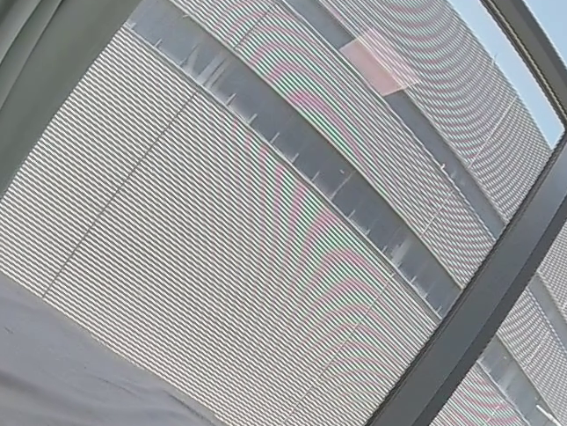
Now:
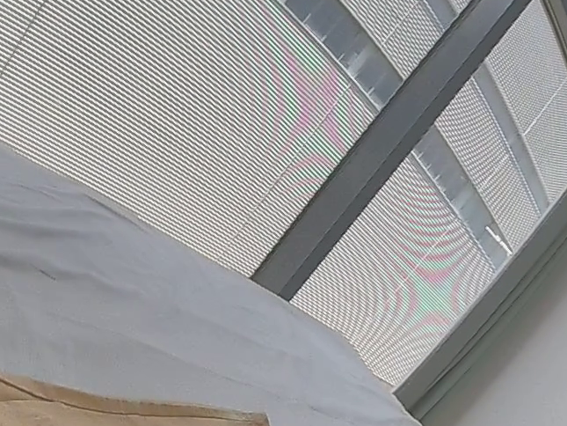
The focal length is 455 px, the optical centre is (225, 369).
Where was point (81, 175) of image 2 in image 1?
[154, 369]
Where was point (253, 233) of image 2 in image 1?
out of view
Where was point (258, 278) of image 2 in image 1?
out of view
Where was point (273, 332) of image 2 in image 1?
out of view
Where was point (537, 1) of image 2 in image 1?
out of view
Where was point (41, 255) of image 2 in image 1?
out of view
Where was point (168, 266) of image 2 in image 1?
out of view
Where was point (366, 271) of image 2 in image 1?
out of view
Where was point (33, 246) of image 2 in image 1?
out of view
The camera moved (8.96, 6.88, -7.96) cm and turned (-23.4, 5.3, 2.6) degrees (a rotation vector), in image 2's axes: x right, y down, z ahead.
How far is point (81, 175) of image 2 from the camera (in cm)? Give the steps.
In image 1: (154, 369)
Lens distortion: too large to triangulate
Depth ~ 114.3 cm
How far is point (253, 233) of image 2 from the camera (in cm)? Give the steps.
In image 1: out of view, so can't triangulate
Depth ~ 149.6 cm
